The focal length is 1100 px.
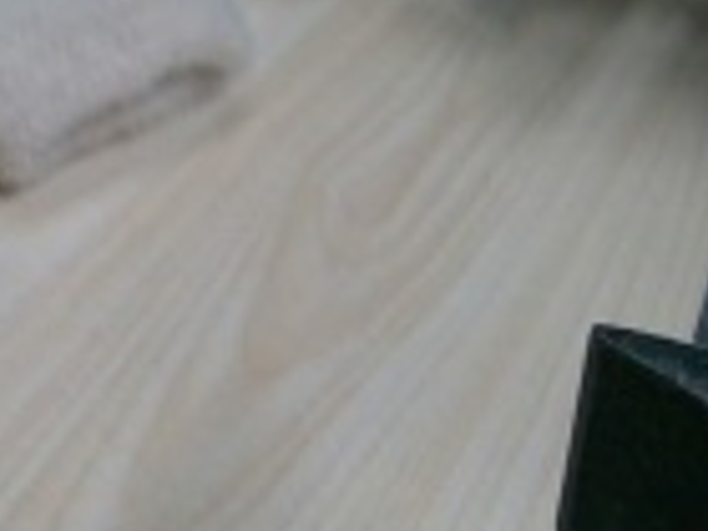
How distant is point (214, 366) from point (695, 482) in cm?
9.9

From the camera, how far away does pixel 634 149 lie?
0.29 meters

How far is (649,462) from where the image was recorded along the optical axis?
9.6 centimetres

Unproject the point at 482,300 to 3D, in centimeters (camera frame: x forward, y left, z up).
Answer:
(22.4, -2.3, -0.7)

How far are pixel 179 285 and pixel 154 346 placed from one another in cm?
1.6

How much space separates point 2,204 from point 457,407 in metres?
0.09

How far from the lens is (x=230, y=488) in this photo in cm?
16.3

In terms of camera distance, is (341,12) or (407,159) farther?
(341,12)

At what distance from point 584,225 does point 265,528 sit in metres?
0.12

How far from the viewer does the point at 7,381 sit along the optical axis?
0.15 m

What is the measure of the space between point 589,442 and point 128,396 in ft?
0.27

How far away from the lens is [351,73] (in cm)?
25.7

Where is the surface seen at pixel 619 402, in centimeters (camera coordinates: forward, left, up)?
(10.0, -2.1, -1.2)

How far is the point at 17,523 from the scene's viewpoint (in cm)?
14.1

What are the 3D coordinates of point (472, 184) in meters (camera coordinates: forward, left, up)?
(0.249, -0.024, 0.017)

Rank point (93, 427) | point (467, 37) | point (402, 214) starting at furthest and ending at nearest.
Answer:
1. point (467, 37)
2. point (402, 214)
3. point (93, 427)

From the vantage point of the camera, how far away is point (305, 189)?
22.0 cm

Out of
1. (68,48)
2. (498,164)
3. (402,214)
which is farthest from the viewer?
(498,164)

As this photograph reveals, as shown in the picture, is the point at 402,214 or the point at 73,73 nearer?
the point at 73,73

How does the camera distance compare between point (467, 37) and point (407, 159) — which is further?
point (467, 37)

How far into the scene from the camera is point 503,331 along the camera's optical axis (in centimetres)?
22.0

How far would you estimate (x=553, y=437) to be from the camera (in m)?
0.21

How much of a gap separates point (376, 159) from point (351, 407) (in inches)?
2.71
